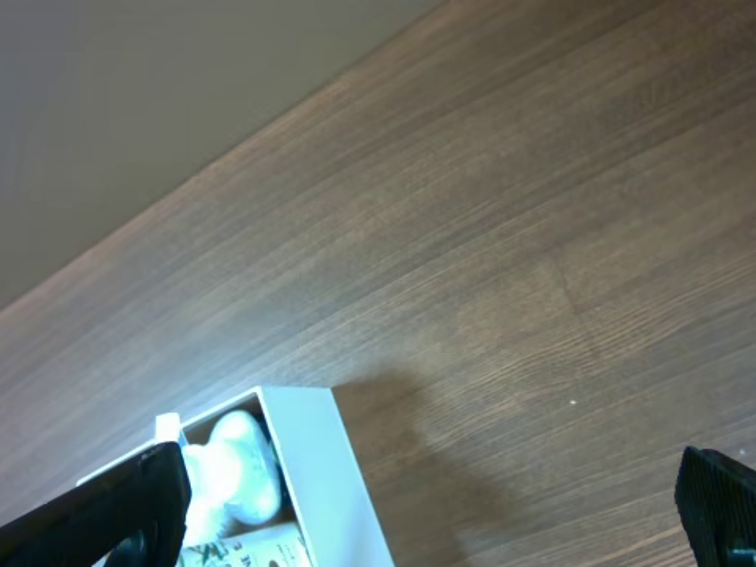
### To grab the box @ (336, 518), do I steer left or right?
Left

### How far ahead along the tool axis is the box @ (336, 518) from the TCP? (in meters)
0.193 meters

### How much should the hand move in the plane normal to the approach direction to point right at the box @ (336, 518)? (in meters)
0.081 meters to the left; 0.240 meters down

